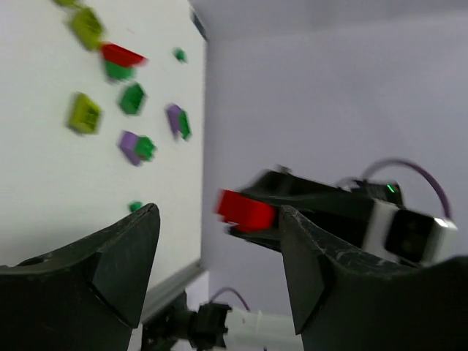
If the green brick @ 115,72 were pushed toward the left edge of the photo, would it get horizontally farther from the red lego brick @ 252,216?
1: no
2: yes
2: yes
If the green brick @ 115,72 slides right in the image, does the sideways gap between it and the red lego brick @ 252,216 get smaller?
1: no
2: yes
2: yes
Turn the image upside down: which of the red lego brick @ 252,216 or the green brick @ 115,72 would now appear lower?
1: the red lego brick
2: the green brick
2: the green brick
